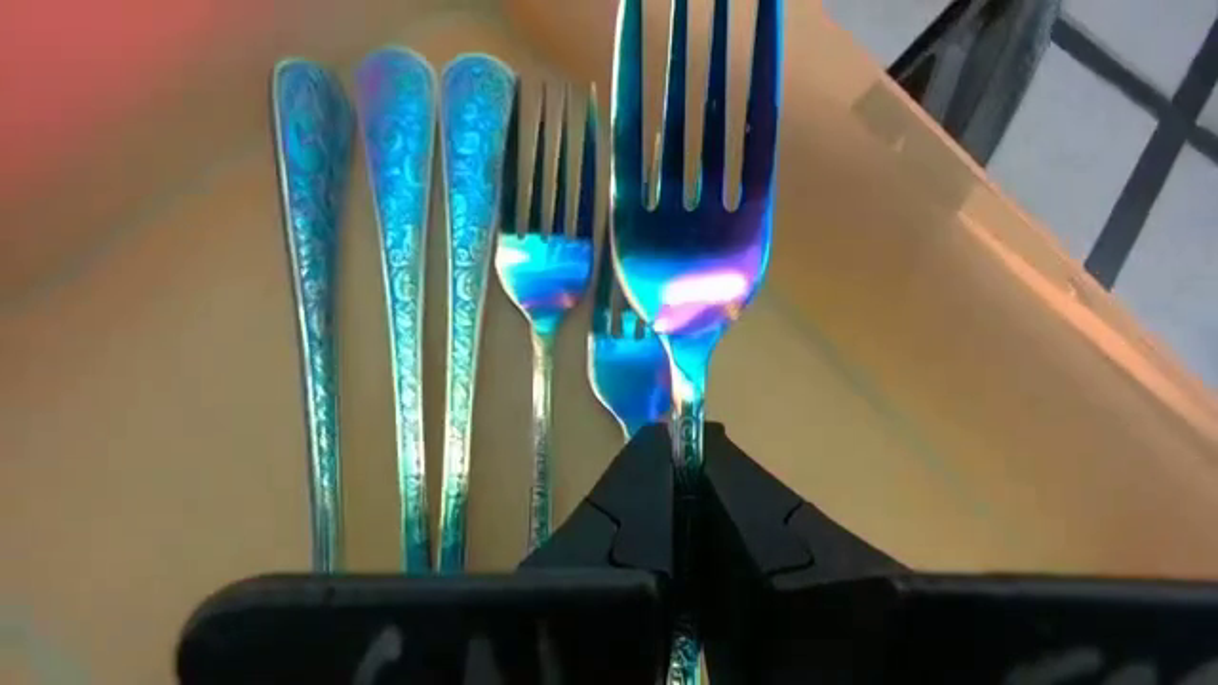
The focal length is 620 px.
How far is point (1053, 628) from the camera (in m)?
0.036
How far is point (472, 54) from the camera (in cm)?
16.1
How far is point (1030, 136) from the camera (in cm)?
131.1
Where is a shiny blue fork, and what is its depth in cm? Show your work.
Pixel: (691, 248)
Endpoints: (621, 283), (756, 289)
Size in the image = √((756 − 621)² + (289 − 283)²) = 135 px
Actual size ≈ 2.1 cm
Distance = focal length × actual size ÷ size in the image = 620 × 2.1 ÷ 135 = 9.6 cm
